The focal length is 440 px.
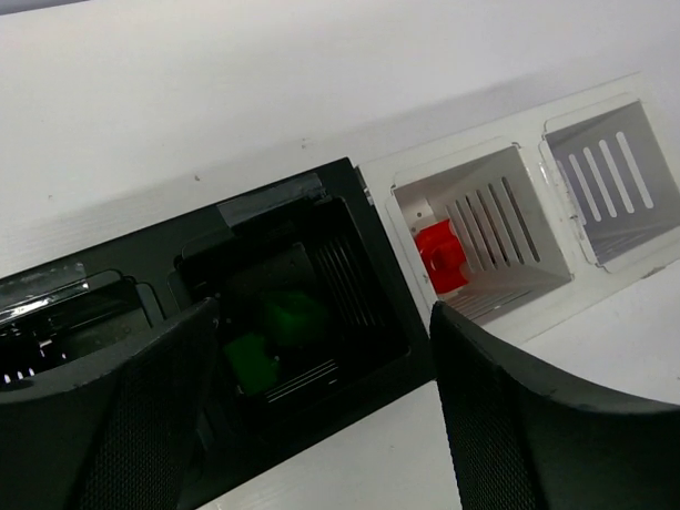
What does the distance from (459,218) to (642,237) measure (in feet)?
0.342

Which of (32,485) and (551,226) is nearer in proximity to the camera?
(32,485)

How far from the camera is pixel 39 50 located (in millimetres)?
292

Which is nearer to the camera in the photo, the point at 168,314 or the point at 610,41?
the point at 168,314

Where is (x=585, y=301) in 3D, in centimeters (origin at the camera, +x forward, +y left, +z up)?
(21.8, -12.4, -2.3)

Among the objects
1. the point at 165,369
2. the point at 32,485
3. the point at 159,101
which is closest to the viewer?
the point at 32,485

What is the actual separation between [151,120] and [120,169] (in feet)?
0.136

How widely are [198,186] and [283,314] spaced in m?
0.123

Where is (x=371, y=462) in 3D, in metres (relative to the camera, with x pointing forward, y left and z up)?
(0.307, -0.022, -0.148)

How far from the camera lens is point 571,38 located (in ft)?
1.361

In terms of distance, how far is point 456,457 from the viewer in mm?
115

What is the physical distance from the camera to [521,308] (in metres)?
0.207

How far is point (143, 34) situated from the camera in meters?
0.312

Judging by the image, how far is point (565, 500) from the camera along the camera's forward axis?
0.064 meters

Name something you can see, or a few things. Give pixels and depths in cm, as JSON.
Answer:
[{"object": "white bin", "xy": [508, 208], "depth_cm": 24.2}, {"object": "red brick", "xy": [439, 256], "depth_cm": 29.9}, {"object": "black bin", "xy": [353, 225], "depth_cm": 19.3}]

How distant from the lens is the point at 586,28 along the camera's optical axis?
1.382 feet

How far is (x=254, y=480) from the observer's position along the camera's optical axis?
28.7 centimetres

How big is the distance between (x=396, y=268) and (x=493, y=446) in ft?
0.363
